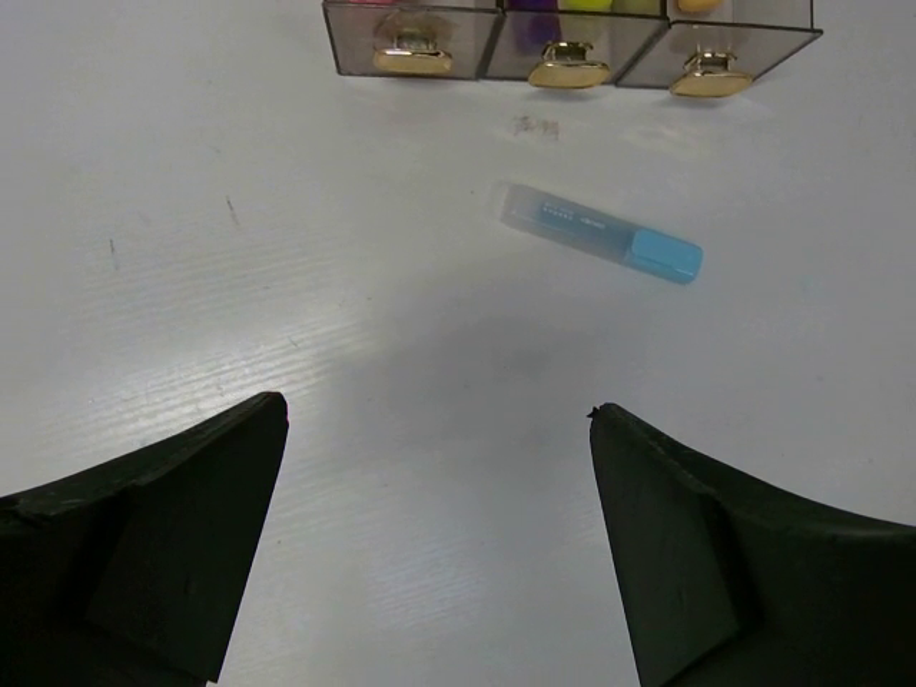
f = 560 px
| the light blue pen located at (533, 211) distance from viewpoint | 0.310 meters |
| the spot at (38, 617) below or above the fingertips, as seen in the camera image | below |
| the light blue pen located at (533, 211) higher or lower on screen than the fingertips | higher |
